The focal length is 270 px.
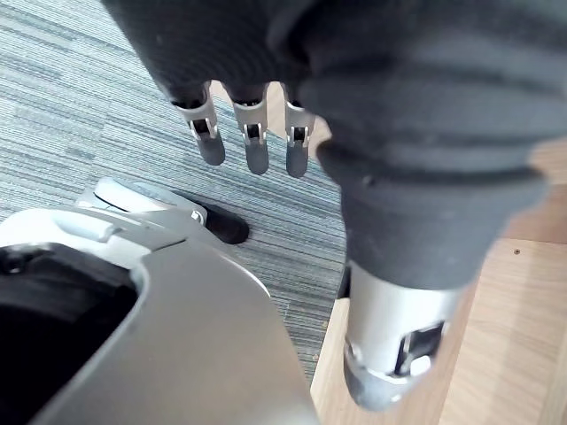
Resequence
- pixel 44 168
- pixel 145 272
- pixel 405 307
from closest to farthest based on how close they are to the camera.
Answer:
pixel 405 307, pixel 145 272, pixel 44 168

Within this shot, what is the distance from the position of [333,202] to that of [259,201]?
0.184m

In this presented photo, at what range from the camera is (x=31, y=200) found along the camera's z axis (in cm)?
49.2

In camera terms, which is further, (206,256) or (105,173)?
(105,173)

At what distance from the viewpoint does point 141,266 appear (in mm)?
105

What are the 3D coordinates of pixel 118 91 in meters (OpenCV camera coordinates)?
(-0.337, -0.247, 0.524)

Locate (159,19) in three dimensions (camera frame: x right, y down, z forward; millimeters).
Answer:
(-24, -37, 50)

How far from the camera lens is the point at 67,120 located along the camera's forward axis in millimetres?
503

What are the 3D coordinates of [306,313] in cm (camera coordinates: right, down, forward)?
(3.4, 22.9, 65.4)

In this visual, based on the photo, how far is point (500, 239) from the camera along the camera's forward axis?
67.3 centimetres

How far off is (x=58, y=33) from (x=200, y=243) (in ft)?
2.020

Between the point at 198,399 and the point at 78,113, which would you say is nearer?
the point at 198,399

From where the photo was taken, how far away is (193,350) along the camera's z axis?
0.078 meters

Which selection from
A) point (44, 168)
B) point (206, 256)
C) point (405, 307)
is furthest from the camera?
point (44, 168)

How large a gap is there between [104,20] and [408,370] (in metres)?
0.725

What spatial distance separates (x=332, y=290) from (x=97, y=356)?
64.0 cm

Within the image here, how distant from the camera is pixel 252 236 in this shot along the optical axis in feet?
1.996

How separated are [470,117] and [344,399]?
72.7cm

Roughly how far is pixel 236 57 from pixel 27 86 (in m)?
0.668

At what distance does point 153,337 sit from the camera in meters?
0.076

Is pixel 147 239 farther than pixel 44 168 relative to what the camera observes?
No

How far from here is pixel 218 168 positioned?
1.910 feet

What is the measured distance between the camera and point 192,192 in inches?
22.36
